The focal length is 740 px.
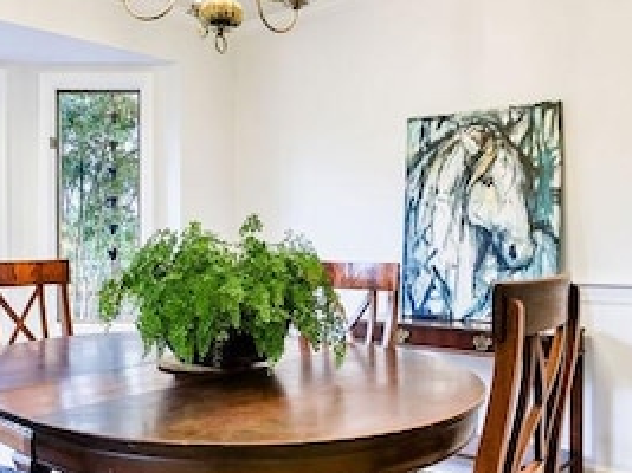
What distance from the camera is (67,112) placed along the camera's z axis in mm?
4449

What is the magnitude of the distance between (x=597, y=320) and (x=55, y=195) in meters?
3.07

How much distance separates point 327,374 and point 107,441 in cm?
77

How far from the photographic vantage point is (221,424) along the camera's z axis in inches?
57.6

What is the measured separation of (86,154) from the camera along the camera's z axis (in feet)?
14.7

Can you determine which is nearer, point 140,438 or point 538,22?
point 140,438

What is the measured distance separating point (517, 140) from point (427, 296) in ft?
2.96

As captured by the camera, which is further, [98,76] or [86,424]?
[98,76]

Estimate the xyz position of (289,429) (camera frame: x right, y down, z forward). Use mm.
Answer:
(-56, 378, 1444)

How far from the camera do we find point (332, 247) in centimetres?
436

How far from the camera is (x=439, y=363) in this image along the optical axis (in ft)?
7.31

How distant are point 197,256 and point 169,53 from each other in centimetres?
284

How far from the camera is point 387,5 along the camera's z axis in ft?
13.5

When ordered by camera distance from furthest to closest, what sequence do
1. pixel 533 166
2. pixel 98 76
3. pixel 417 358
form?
pixel 98 76 > pixel 533 166 > pixel 417 358

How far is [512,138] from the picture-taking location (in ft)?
12.0

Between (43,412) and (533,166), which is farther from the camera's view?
(533,166)

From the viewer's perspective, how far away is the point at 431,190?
3.91m

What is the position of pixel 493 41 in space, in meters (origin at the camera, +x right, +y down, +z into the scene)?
(0.86, -0.97, 3.76)

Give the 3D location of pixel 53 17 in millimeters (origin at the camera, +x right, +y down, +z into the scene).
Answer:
(-1377, -1140, 3718)

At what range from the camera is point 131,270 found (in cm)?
187

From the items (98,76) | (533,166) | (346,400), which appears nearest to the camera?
(346,400)

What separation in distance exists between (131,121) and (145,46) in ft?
1.72

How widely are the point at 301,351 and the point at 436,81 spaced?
208 centimetres
